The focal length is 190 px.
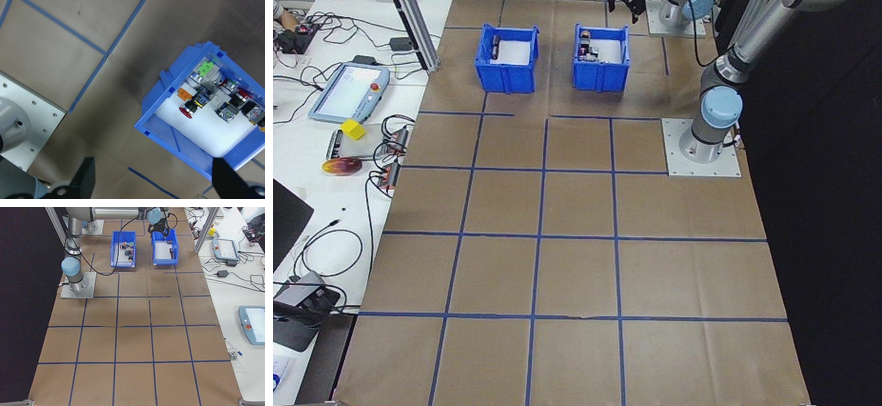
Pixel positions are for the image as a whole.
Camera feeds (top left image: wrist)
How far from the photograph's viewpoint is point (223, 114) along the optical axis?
0.43 metres

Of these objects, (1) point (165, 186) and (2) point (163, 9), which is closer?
(2) point (163, 9)

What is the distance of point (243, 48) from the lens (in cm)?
43.3

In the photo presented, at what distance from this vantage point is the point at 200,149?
0.51 m

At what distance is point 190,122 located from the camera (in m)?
0.49

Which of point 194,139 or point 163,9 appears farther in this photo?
point 194,139

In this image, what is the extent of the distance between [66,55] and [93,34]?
0.265ft

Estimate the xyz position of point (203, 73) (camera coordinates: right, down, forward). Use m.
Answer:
(0.141, -0.053, 0.390)

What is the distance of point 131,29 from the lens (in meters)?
0.43

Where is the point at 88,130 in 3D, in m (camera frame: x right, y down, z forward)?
(-0.125, 0.085, 0.522)

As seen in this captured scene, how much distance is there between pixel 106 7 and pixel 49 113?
0.976 feet

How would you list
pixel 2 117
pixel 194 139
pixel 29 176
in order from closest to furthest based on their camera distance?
1. pixel 29 176
2. pixel 2 117
3. pixel 194 139

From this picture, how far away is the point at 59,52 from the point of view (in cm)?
44.9

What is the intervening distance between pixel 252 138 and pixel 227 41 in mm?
243

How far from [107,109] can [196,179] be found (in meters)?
0.34

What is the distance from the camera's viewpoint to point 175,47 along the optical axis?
1.436 feet

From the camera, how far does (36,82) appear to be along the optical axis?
1.565 ft
